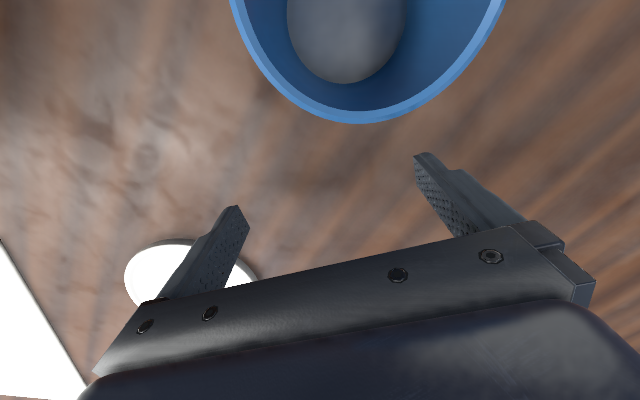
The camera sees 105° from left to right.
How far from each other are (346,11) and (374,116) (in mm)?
89

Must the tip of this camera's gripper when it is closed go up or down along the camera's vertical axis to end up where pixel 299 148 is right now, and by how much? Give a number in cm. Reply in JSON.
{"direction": "up", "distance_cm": 3.3}

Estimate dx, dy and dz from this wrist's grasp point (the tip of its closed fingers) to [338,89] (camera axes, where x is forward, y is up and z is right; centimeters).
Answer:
(-3.1, 5.2, 0.7)

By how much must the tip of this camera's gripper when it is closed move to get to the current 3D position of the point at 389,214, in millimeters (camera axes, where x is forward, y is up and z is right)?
(46, -15, 54)

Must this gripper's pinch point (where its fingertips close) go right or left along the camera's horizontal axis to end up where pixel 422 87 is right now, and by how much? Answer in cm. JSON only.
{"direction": "right", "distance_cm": 3.0}

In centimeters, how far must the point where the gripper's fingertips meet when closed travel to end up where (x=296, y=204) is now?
4.9

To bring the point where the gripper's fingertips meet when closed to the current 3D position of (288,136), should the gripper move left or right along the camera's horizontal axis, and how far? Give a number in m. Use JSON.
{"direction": "left", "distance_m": 0.025}

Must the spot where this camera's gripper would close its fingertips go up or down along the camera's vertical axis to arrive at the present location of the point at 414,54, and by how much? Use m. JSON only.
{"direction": "up", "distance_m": 0.061}

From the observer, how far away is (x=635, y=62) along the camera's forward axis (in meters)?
0.147

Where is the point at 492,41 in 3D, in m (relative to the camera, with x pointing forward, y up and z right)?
(0.143, 0.091, 0.099)

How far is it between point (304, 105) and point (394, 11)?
0.319 feet

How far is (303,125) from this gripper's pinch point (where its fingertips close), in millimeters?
51

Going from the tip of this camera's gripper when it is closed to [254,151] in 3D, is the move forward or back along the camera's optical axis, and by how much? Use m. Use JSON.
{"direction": "forward", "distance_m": 0.022}

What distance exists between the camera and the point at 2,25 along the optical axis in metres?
0.143

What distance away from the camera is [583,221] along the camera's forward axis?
0.664 feet

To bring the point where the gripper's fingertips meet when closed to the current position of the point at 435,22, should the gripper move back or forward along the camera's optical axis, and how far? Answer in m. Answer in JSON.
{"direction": "back", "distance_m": 0.057}

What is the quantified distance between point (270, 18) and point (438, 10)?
66 mm

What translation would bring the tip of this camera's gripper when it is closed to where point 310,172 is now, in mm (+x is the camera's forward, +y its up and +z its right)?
(29, 17, -10)

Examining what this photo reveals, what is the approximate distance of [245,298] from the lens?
0.068 m

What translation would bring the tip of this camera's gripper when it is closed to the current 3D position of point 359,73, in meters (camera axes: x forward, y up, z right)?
(-0.009, 0.071, 0.021)
